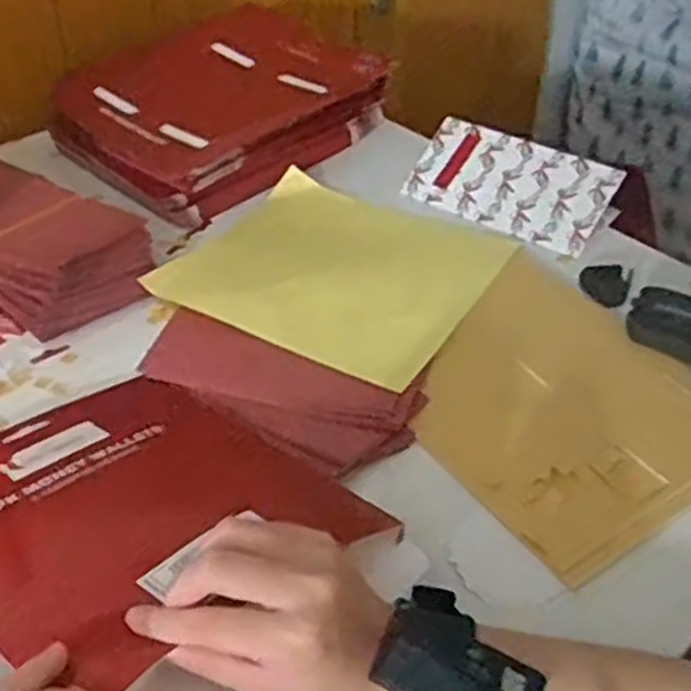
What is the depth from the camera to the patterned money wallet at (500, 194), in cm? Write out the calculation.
Edge pixels: (420, 155), (603, 221)
Actual span parallel to the image plane: about 16.8 cm
Apparent span = sqrt((603 - 420)^2 + (221 - 155)^2) = 195 px
Focal length: about 850 px
Distance from the camera = focal length * actual span / apparent span = 850 * 16.8 / 195 = 73.2 cm
